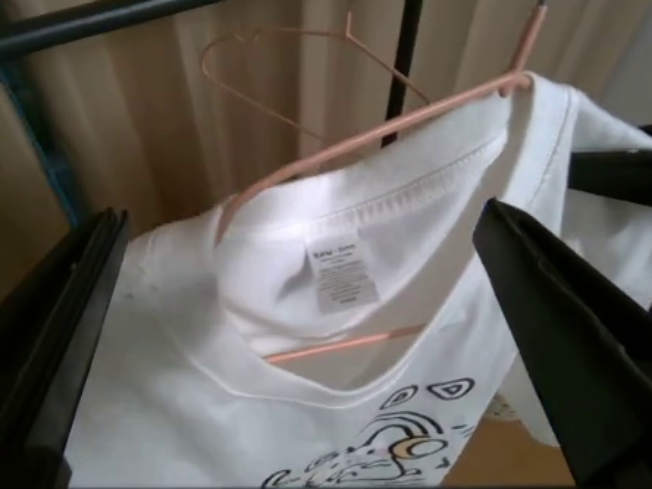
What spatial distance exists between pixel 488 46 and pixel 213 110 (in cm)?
61.5

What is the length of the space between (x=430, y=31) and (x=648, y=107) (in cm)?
85.5

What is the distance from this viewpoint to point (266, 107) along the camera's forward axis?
2.720 ft

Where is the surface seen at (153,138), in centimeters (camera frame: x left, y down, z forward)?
(30.2, -18.5, 79.8)

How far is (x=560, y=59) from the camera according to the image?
1.269 meters

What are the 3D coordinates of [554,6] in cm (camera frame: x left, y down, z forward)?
(-48.6, -51.3, 108.2)

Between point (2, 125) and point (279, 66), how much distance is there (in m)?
0.421

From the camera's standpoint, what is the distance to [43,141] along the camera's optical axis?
2.088 feet

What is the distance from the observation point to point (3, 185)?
25.39 inches

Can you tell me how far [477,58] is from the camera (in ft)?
3.403

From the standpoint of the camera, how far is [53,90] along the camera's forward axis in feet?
1.907

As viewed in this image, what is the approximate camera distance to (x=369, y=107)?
3.158ft

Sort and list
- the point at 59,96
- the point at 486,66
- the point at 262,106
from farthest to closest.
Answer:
the point at 486,66 → the point at 262,106 → the point at 59,96

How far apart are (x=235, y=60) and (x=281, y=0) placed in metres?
0.111

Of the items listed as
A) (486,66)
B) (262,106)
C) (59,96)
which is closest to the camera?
(59,96)

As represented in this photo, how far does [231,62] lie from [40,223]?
1.316ft

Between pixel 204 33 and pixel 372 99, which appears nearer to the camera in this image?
pixel 204 33

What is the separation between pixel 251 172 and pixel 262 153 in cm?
4.2

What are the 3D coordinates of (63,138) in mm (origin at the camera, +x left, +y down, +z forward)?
(378, -153, 641)

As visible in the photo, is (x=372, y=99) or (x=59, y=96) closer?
(x=59, y=96)

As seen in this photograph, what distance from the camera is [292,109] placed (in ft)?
2.768

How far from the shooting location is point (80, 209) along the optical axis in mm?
740
